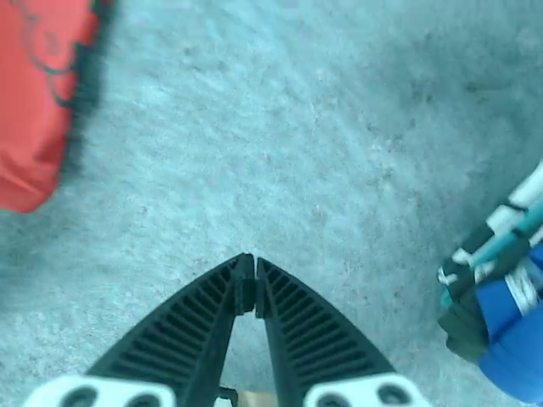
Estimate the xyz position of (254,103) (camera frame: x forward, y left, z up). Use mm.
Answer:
(214, 15, 57)

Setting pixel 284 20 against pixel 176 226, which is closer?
pixel 284 20

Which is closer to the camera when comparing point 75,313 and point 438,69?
point 438,69

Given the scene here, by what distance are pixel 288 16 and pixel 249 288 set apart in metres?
0.148

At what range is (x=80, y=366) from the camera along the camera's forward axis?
273mm

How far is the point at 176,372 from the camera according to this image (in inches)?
3.20

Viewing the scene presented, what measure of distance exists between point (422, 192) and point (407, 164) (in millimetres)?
20

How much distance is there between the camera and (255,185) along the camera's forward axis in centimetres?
23.0

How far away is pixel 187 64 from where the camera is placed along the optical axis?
0.208m

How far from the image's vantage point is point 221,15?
20.0cm

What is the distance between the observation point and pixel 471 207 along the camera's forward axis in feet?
0.765

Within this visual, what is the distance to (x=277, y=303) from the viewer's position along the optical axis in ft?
0.358

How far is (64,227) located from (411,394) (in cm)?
23.1

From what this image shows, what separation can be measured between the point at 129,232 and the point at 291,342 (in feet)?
0.583

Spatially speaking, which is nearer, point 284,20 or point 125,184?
point 284,20

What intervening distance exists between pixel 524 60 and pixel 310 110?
118 mm

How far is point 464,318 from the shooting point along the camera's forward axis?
0.677 ft

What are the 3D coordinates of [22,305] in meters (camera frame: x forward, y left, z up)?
(0.257, 0.173, -0.068)

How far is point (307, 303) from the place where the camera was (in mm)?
108

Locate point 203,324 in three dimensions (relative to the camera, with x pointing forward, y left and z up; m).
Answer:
(0.097, 0.019, -0.030)

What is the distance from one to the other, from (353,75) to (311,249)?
0.351 feet
